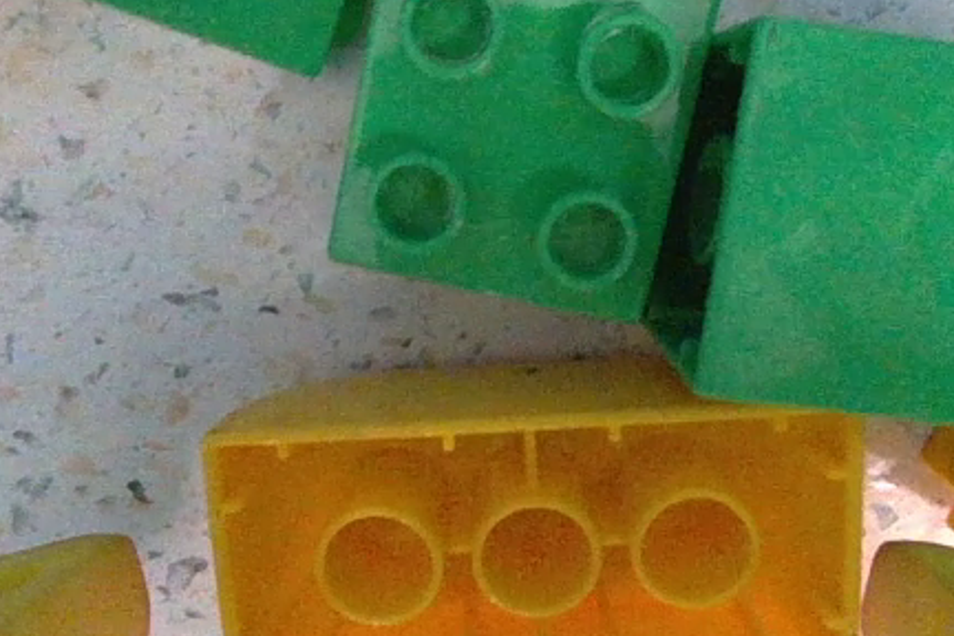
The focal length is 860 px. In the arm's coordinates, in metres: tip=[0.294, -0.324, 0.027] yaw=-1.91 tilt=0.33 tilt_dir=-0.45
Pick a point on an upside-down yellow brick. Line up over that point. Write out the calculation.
Upside-down yellow brick: pixel (535, 566)
Spot straight below the gripper: (501, 586)
Offset right in the image ≈ 0.003 m
Offset up in the image ≈ 0.004 m
Image right, in the arm's axes = (cos(yaw), sin(yaw)) = (cos(-1.91), sin(-1.91)) = (-0.333, -0.943)
Image up, in the arm's axes = (-sin(yaw), cos(yaw)) = (0.943, -0.333)
Move = offset right × image right + offset up × image up = 0.003 × (-0.333, -0.943) + 0.004 × (0.943, -0.333) = (0.003, -0.004) m
New position = tip + move = (0.294, -0.324) + (0.003, -0.004) = (0.297, -0.328) m
Distance to move = √(0.003² + (-0.004)²) = 0.005 m
Lined up before moving (within 0.02 m)? 0.005 < 0.02, so yes
